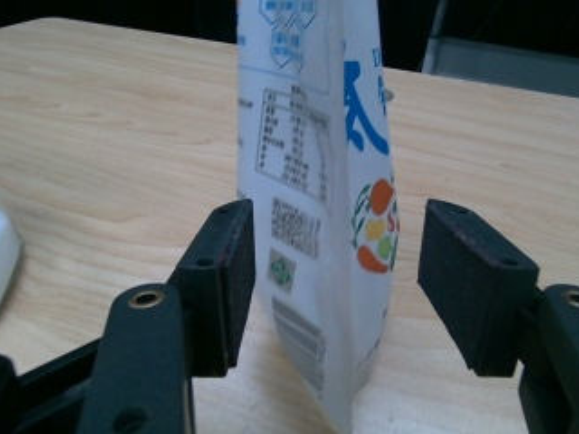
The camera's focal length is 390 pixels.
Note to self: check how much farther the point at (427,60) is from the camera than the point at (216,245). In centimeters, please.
142.0 cm
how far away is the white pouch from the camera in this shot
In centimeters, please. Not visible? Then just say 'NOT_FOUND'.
9.1 cm
